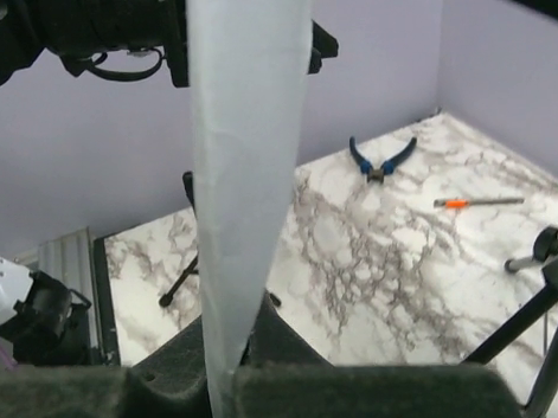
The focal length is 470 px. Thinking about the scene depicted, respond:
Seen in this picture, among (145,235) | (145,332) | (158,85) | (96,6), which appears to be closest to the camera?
(96,6)

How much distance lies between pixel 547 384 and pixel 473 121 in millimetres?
600

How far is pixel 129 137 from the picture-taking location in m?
0.785

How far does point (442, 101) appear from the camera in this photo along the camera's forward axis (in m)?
0.965

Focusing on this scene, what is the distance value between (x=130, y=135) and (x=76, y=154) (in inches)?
3.75

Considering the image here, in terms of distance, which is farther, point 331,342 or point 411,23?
point 411,23

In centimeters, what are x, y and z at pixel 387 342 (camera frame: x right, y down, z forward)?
(13.6, 16.7, 57.7)

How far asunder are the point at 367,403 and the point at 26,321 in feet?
1.919

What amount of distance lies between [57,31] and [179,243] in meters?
0.498

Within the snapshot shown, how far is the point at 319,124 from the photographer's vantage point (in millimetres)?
904

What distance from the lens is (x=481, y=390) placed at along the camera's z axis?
0.033 metres

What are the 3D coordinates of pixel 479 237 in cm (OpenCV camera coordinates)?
(29.1, 4.2, 68.2)

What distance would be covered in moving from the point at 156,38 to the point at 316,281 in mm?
443

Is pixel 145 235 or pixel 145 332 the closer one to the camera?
pixel 145 332

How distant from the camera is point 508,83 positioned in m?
0.789

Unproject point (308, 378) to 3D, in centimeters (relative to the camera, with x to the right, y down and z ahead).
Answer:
(0.2, 1.2, 3.3)

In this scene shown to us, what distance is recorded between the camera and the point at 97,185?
2.664 ft

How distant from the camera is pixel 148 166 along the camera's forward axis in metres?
0.825

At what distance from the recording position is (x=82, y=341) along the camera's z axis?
2.025 ft

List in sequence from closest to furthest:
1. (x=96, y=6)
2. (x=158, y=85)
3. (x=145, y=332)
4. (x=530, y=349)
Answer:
(x=96, y=6)
(x=530, y=349)
(x=145, y=332)
(x=158, y=85)

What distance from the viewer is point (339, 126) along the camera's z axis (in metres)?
0.923

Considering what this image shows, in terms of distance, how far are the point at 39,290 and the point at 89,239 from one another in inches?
11.57
